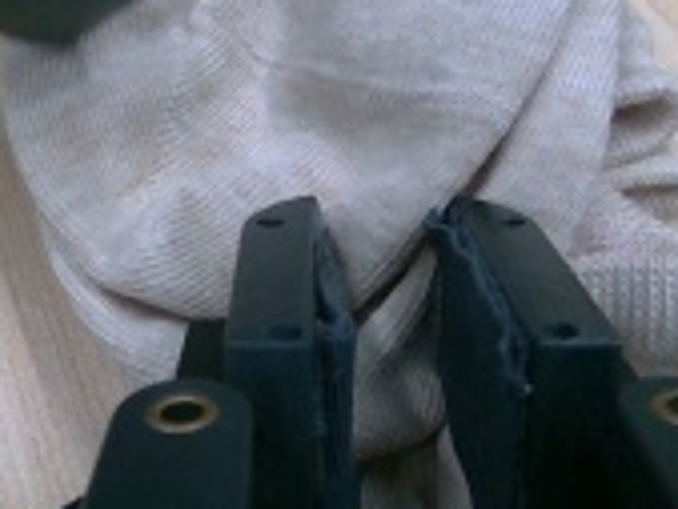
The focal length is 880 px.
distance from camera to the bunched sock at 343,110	0.097m.
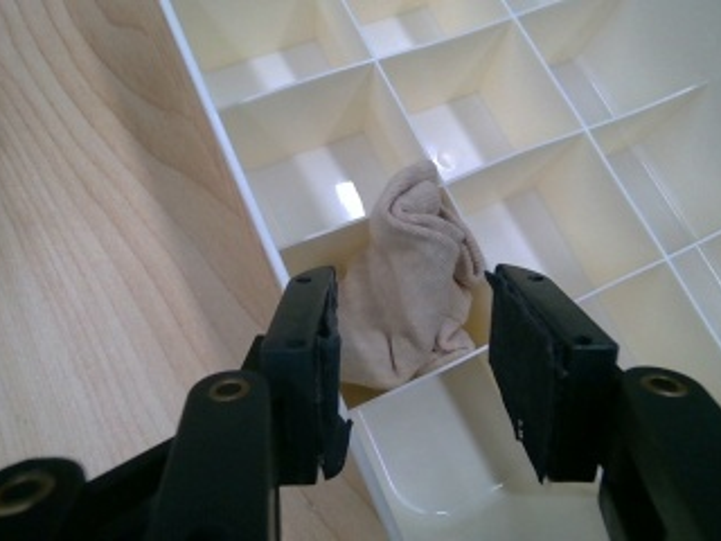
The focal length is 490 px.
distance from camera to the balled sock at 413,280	0.155m.
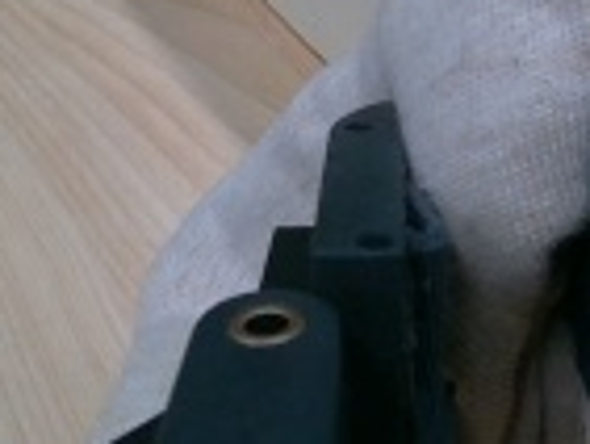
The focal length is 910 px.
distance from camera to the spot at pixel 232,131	0.282m.
